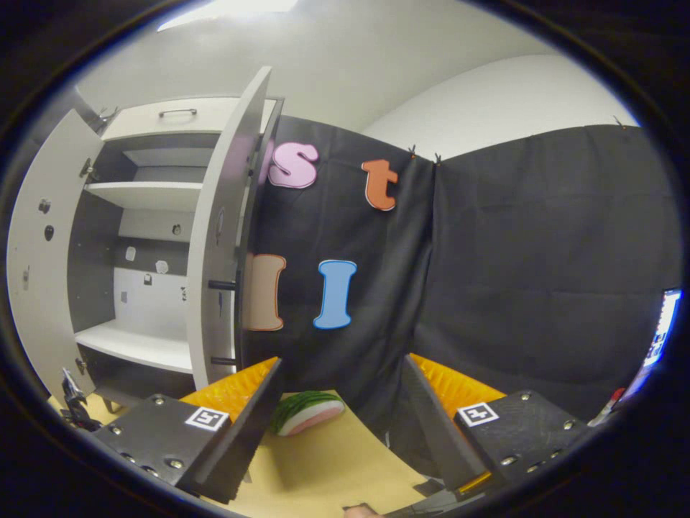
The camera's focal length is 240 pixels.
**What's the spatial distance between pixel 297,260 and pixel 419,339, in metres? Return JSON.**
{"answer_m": 0.561}

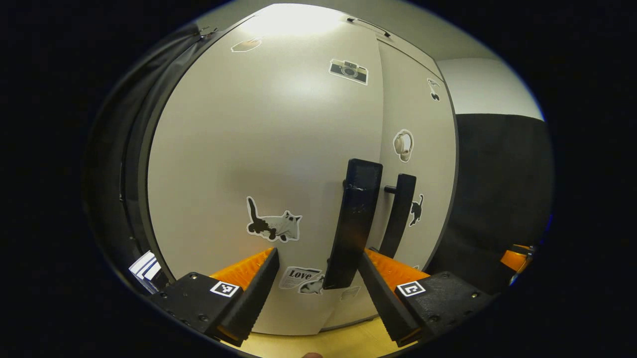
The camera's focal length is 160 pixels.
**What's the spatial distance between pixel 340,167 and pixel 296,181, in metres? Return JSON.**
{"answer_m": 0.044}

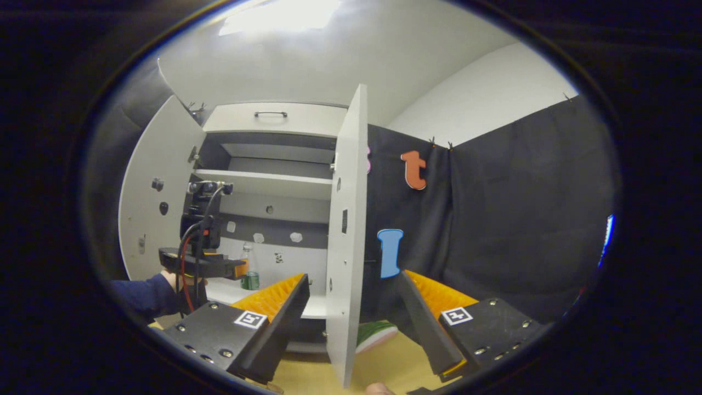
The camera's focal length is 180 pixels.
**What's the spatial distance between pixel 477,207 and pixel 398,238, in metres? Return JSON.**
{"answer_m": 0.433}

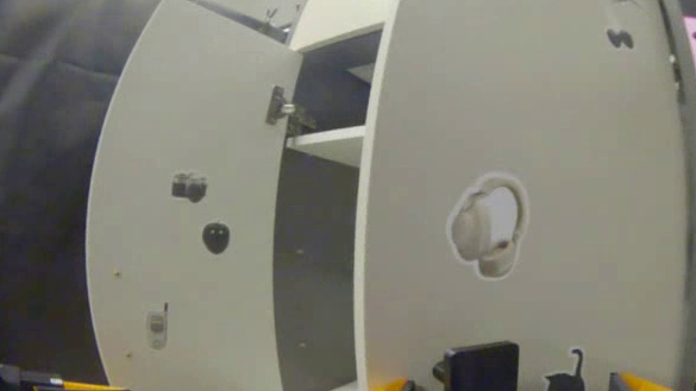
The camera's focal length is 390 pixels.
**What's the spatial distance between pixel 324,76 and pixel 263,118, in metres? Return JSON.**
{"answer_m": 0.127}

